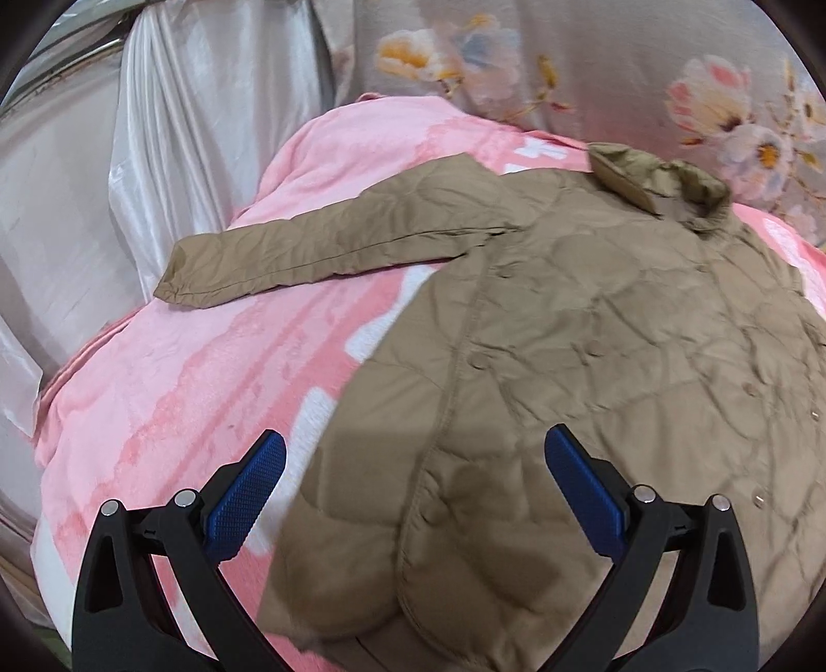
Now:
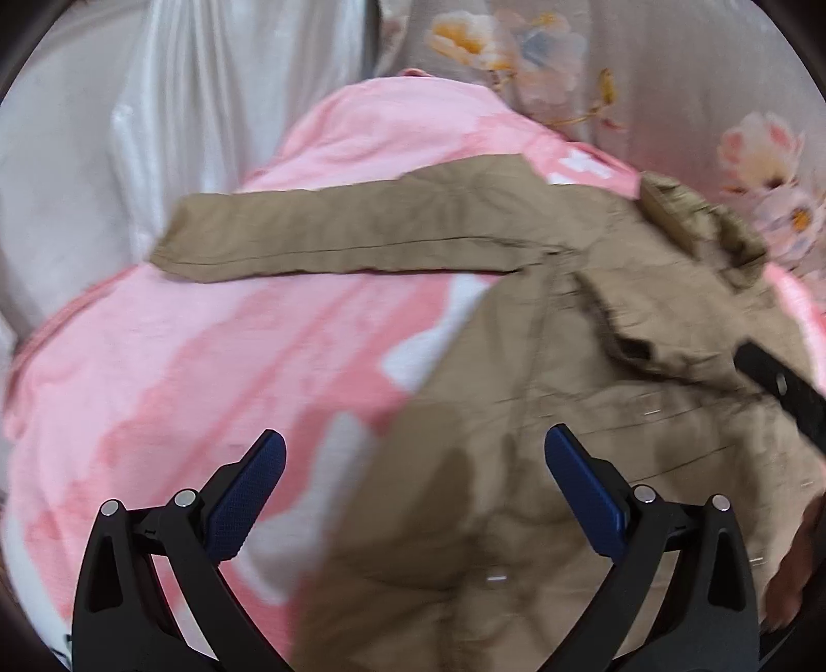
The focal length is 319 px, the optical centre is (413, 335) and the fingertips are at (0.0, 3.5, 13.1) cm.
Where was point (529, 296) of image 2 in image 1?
[471, 273]
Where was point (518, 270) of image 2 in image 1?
[464, 254]
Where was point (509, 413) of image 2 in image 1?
[445, 368]
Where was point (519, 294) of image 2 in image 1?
[462, 272]
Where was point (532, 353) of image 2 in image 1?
[468, 317]
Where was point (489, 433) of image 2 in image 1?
[426, 386]
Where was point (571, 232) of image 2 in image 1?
[514, 213]
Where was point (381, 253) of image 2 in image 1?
[343, 260]
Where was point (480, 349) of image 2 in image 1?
[420, 320]
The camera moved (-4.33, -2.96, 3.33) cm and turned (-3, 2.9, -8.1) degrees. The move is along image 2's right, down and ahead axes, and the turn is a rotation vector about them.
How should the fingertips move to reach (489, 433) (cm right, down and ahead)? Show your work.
Match in image 1: (426, 386)
Lens distortion: small
With the camera's turn undone = (426, 386) rotated by (3, -2.9, 8.1) degrees = (404, 369)
Shift in x = 404 − 489 = -85 px
Pixels from centre = 404 − 413 = -9 px
Depth = (focal length × move right − pixels from centre × move ahead) / shift = (319 × (-4.33) − (-9) × 3.33) / (-85) = (-1381.27 − (-29.97)) / (-85) = -1351.3 / (-85) = 15.9 cm
Right of the camera ≈ 4.0 cm
Down from the camera ≈ 5.2 cm
From the fingertips = (right, down, depth) − fingertips = (4.0, 5.2, 15.9) − (0.0, 3.5, 13.1) = (4.0, 1.7, 2.8) cm
Would the fingertips close on that exact spot? no
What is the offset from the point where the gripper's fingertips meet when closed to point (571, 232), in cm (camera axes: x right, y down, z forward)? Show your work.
Match in image 1: (514, 213)
Lens distortion: too large to triangulate
Estimated depth ≈ 26.6 cm
Right of the camera ≈ 15.1 cm
Down from the camera ≈ -9.8 cm
From the fingertips = (right, down, depth) − fingertips = (15.1, -9.8, 26.6) − (0.0, 3.5, 13.1) = (15.1, -13.3, 13.5) cm
Would the fingertips close on that exact spot? no
